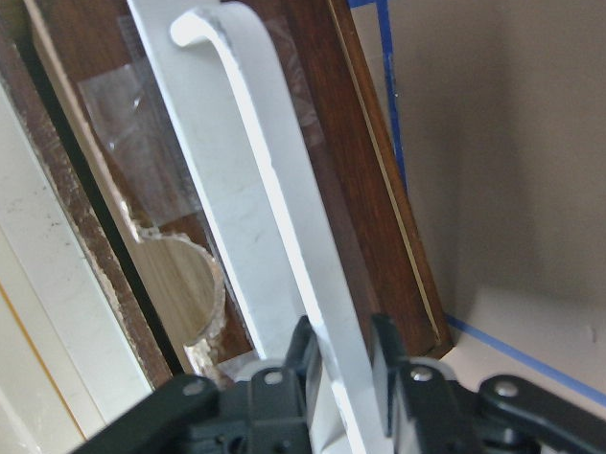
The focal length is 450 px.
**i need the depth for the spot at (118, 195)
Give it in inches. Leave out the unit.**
6.5

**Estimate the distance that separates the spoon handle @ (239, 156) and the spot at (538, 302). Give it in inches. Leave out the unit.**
not in the image

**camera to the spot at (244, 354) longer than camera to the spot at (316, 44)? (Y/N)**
N

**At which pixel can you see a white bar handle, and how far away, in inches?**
(304, 246), 5.0 inches

